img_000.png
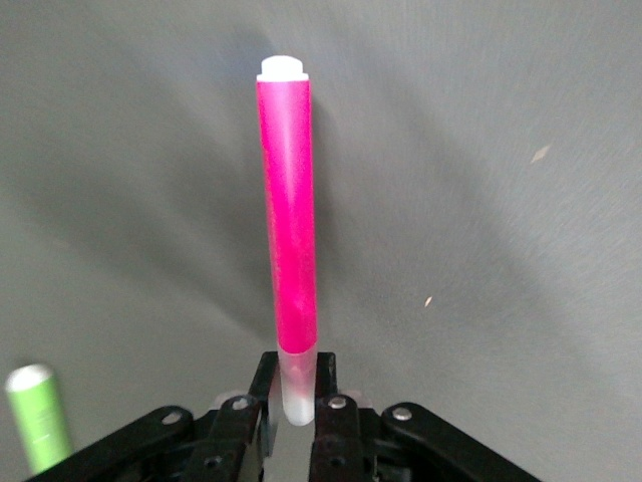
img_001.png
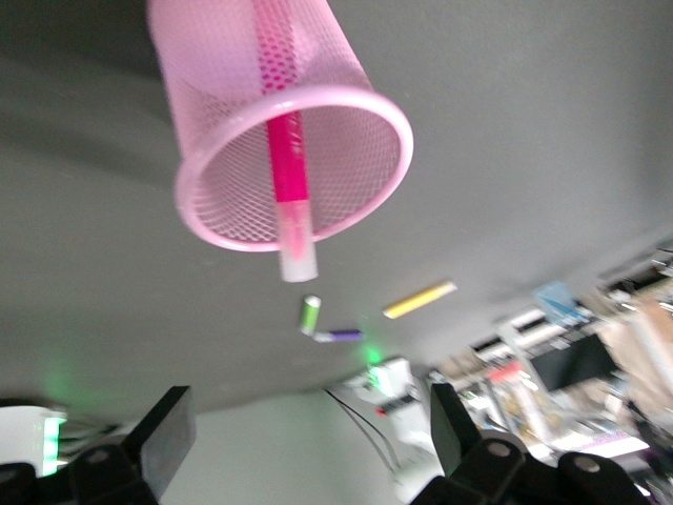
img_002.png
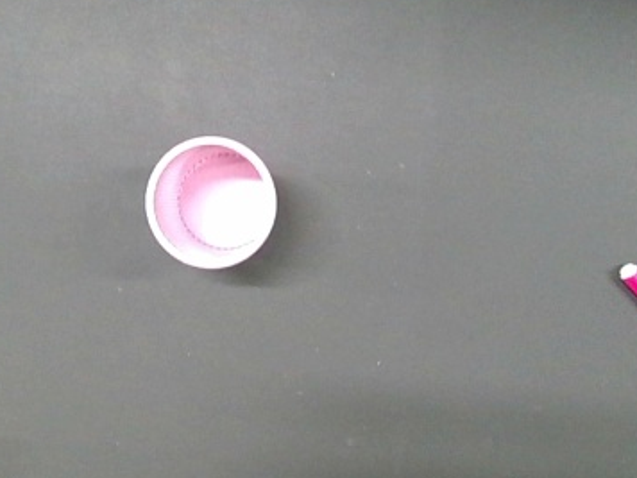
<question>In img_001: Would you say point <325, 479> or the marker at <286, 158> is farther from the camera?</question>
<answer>Point <325, 479></answer>
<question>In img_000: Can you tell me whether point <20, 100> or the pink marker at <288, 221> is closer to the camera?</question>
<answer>The pink marker at <288, 221></answer>
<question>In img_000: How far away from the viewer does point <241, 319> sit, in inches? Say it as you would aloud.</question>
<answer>Seven inches</answer>
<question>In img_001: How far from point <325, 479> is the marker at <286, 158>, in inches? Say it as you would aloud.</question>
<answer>Forty-four inches</answer>
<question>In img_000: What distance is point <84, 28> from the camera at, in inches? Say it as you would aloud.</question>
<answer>Six inches</answer>
